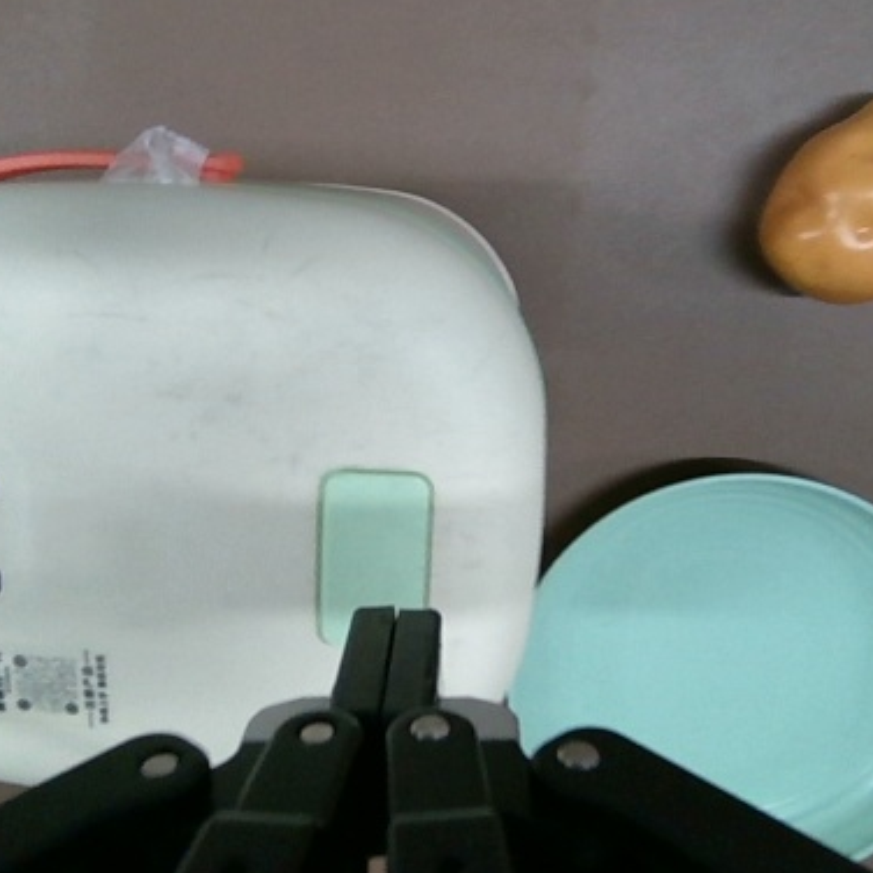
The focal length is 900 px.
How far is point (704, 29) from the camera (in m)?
0.36
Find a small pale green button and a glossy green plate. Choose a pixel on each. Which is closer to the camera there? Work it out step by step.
Small pale green button: at (374, 511), depth: about 20.4 cm
Glossy green plate: at (758, 628), depth: about 39.6 cm
Compare the depths: 20.4 < 39.6
Answer: small pale green button
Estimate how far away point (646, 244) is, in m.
0.38
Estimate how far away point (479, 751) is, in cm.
10.4
